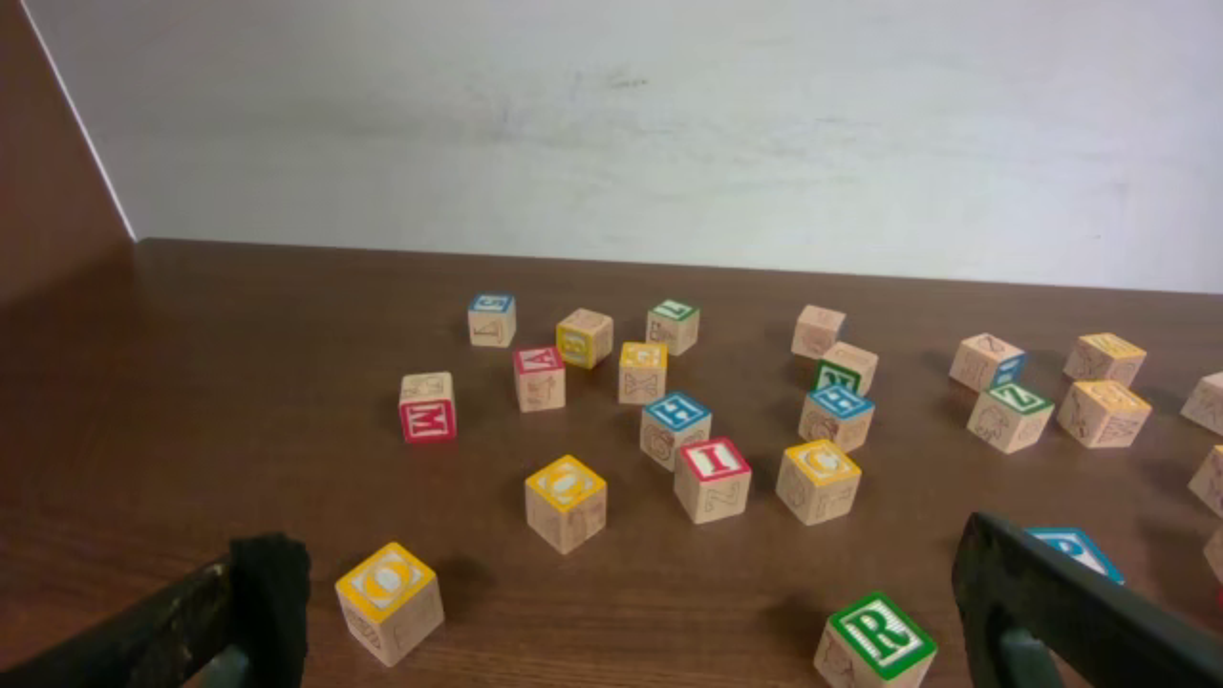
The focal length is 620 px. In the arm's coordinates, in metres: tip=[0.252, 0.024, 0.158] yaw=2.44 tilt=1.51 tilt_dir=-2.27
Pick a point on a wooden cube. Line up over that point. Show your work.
Wooden cube: at (388, 591)
Where the gripper would land: below the picture
Gap right in the picture: about -0.086 m
Gap up in the picture: about 0.103 m
Picture right, in the arm's axes = (cos(yaw), sin(yaw)) = (cos(2.44), sin(2.44)) = (-0.764, 0.645)
Picture up, in the arm's axes = (-sin(yaw), cos(yaw)) = (-0.645, -0.764)
Move = gap right * picture right + gap up * picture up = -0.086 * (-0.764, 0.645) + 0.103 * (-0.645, -0.764) = (-0.001, -0.134) m
Target = tip + move = (0.252, 0.024) + (-0.001, -0.134) = (0.251, -0.110) m
Distance to move = sqrt((-0.001)^2 + (-0.134)^2) = 0.134 m
Lined up before the move (within 0.02 m)? 0.134 >= 0.02, so no
